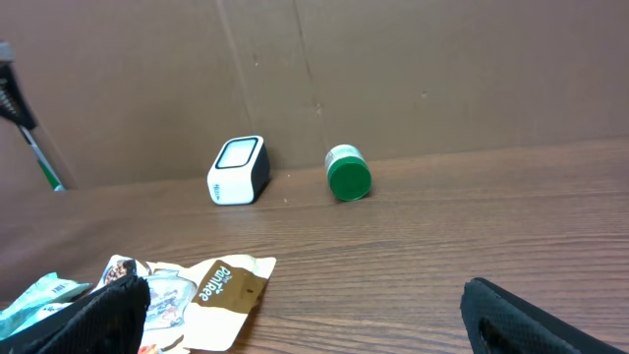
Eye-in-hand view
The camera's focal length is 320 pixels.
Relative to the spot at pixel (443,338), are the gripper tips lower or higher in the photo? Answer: higher
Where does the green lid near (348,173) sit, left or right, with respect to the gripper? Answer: right
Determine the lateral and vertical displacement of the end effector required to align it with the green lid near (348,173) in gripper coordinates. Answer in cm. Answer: 5.3 cm to the right, then 12.7 cm down
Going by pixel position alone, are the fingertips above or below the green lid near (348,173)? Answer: below
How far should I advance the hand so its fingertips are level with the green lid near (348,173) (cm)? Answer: 37.2 cm
